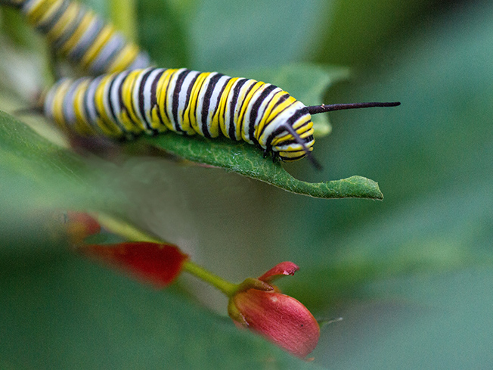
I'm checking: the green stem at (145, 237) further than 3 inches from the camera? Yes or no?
Yes.
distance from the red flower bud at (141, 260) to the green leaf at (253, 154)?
The segment joining the red flower bud at (141, 260) and the green leaf at (253, 154) has a length of 1 inch.
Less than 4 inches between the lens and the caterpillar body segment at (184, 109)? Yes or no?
No.
